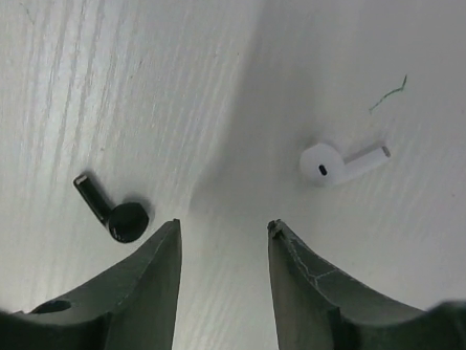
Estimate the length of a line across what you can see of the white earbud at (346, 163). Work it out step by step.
Actual span ≈ 3.1 cm
Opposite edges: (300, 163), (382, 163)
Span in the image = 382 − 300 = 82 px
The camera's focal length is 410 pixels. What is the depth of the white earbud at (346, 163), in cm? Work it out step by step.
Distance = focal length × actual span ÷ span in the image = 410 × 3.1 ÷ 82 = 15.5 cm
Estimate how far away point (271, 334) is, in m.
0.19
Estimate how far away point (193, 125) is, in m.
0.15
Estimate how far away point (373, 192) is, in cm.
16.0
